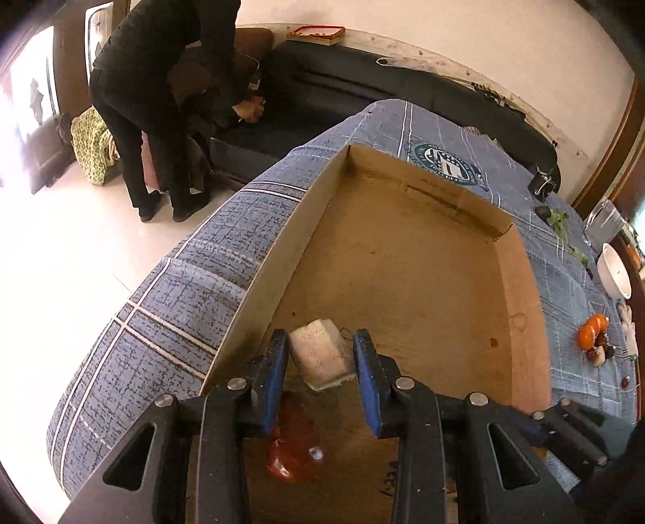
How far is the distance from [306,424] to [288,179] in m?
0.201

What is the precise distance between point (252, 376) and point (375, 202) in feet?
0.637

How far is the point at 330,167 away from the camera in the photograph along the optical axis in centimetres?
19.0

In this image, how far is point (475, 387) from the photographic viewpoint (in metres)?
0.137

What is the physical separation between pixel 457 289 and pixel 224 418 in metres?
0.190

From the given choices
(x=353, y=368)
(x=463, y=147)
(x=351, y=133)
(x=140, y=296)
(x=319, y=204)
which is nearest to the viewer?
(x=353, y=368)

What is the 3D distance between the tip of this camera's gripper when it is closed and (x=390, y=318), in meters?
0.054

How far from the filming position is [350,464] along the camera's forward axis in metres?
0.101

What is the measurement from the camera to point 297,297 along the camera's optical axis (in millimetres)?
156

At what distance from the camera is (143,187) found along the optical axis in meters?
1.029

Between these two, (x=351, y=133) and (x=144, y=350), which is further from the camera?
(x=351, y=133)

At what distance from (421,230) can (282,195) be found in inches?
5.14

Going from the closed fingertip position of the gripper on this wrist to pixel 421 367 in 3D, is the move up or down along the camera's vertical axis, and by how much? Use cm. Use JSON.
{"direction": "down", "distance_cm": 2.6}

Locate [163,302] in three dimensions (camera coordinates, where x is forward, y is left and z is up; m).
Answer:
(0.132, 0.099, -0.019)

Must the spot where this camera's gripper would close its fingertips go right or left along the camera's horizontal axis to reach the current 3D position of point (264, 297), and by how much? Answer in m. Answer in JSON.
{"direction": "left", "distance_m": 0.030}

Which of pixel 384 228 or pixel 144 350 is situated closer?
pixel 144 350

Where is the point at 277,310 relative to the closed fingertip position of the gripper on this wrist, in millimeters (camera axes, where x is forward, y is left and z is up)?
(19, 26, 11)

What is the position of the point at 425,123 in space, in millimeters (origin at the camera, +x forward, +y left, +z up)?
(445, -232, 328)

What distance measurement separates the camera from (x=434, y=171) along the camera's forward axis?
311mm

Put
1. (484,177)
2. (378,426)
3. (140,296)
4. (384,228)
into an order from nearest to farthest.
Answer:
(378,426) < (140,296) < (384,228) < (484,177)

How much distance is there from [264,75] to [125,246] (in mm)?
1273

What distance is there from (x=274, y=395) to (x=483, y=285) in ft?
0.675

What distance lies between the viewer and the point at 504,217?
0.215 m

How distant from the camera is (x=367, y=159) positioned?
0.230 m

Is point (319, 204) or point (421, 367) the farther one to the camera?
point (319, 204)

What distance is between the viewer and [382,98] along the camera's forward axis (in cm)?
104.2

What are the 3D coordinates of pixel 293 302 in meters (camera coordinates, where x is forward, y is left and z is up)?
(0.153, 0.018, -0.020)
